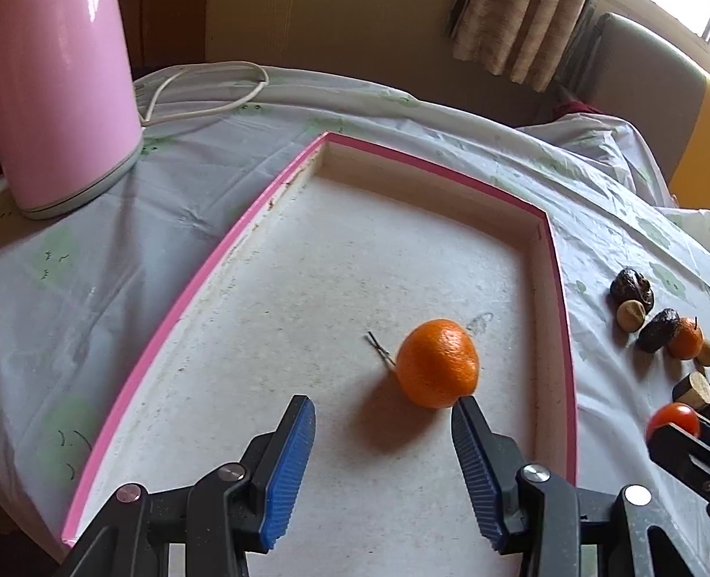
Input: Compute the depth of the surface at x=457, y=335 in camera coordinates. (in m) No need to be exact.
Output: 0.15 m
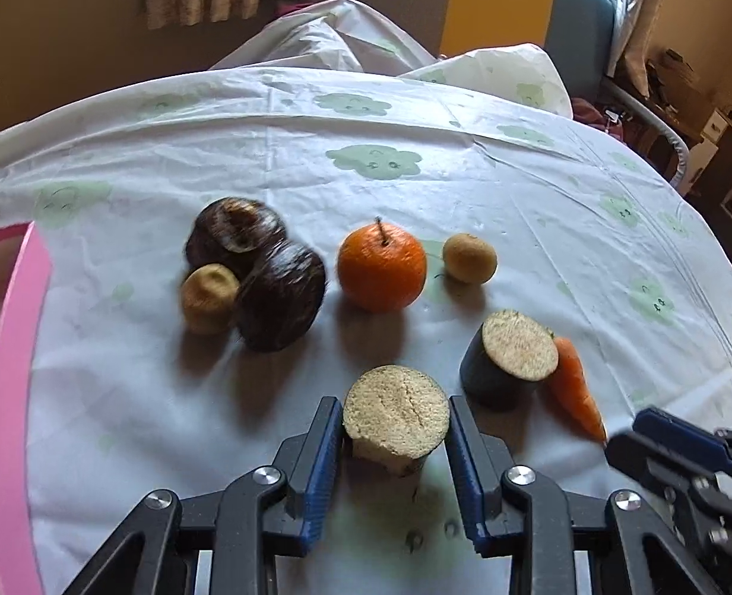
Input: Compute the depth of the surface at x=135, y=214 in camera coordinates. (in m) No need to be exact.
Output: 0.17 m
